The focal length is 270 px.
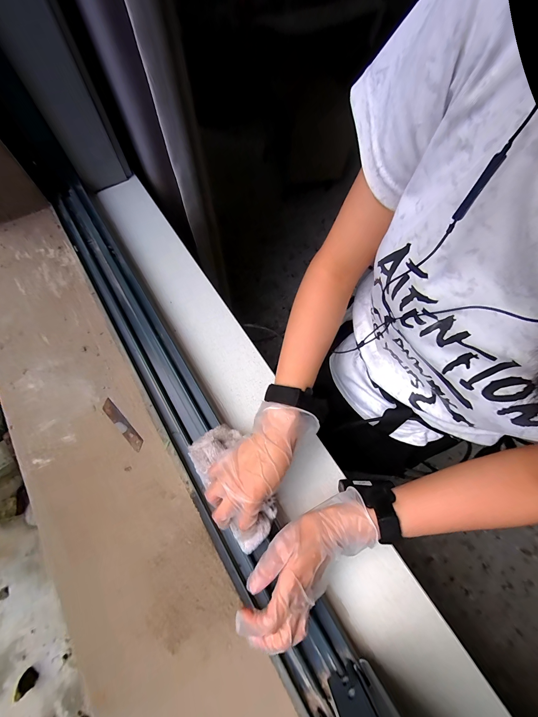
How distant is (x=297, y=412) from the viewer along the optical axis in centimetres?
32.1

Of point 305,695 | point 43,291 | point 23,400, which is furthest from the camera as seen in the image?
point 43,291

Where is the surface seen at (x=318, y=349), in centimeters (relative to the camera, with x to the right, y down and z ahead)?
(6.3, -1.2, 34.3)

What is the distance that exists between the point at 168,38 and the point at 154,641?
2.948ft

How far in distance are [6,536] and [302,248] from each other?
249.4cm

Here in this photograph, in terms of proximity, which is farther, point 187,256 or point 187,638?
point 187,256

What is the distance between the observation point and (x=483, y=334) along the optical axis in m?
0.18

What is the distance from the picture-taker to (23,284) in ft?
1.74

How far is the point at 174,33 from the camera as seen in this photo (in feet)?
1.50

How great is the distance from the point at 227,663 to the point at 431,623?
0.860 feet

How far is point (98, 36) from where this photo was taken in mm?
454

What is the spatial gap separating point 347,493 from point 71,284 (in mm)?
615

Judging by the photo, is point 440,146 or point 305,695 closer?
point 440,146

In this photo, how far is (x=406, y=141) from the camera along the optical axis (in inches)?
7.88

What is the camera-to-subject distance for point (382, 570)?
14.48 inches

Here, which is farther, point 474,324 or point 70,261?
point 70,261

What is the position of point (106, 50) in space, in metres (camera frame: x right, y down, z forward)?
(-0.306, -0.581, 0.495)

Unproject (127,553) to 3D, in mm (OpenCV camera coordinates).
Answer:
(-198, 272, 379)

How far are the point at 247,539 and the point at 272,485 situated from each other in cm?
8.5

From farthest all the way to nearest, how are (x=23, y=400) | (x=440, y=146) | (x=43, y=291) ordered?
(x=43, y=291)
(x=23, y=400)
(x=440, y=146)

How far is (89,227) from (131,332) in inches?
9.64

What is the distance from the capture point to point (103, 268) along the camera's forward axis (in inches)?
20.65

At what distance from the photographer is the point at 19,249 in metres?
0.56
